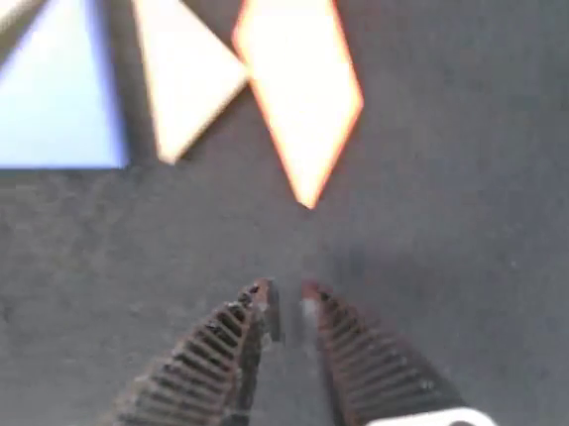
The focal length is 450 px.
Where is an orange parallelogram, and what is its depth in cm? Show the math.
Location: (289, 42)
Opposite edges: (262, 110), (353, 73)
Apparent size = √((353 - 262)² + (110 - 73)²) = 98 px
Physical size ≈ 2.9 cm
Distance from the camera = focal length · physical size / apparent size = 450 · 2.9 / 98 = 13.3 cm
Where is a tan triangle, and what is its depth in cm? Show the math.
Location: (194, 74)
Opposite edges: (147, 82), (243, 66)
Apparent size = √((243 - 147)² + (82 - 66)²) = 97 px
Physical size ≈ 2.8 cm
Distance from the camera = focal length · physical size / apparent size = 450 · 2.8 / 97 = 13.0 cm
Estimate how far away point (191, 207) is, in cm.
14.2
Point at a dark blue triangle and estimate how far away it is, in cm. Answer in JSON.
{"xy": [60, 114], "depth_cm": 12.4}
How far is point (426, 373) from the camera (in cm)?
9.0
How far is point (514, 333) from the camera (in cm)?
18.0
